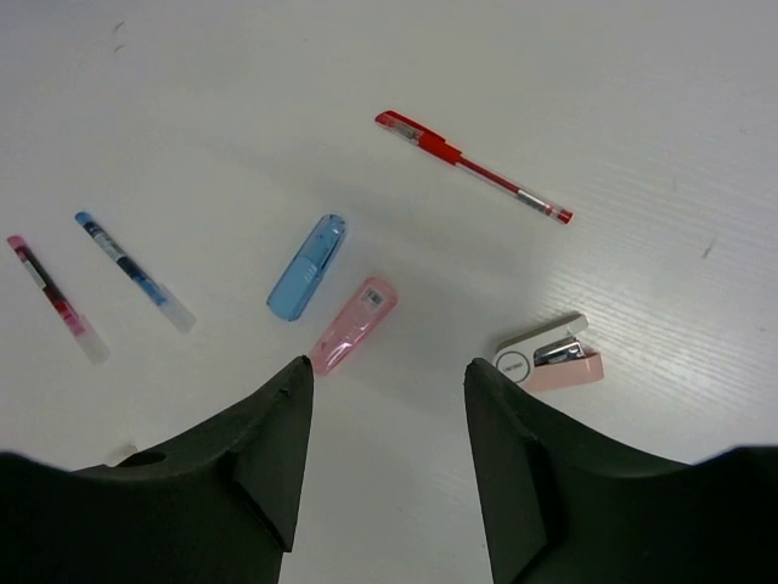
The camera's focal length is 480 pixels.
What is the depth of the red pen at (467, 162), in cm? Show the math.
Actual size ≈ 14.9 cm
Edges: (379, 114), (572, 219)
Apparent size = √((572 - 379)² + (219 - 114)²) = 220 px
Depth = focal length · actual size / apparent size = 480 · 14.9 / 220 = 32.5 cm
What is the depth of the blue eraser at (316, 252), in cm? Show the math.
Actual size ≈ 8.5 cm
Edges: (278, 315), (339, 215)
Apparent size = √((339 - 278)² + (315 - 215)²) = 117 px
Depth = focal length · actual size / apparent size = 480 · 8.5 / 117 = 34.9 cm
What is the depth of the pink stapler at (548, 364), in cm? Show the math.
Actual size ≈ 3.9 cm
Edges: (535, 329), (558, 387)
Apparent size = √((558 - 535)² + (387 - 329)²) = 62 px
Depth = focal length · actual size / apparent size = 480 · 3.9 / 62 = 30.2 cm
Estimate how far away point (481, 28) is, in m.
0.320
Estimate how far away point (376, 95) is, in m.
0.339
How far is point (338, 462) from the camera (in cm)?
35.9
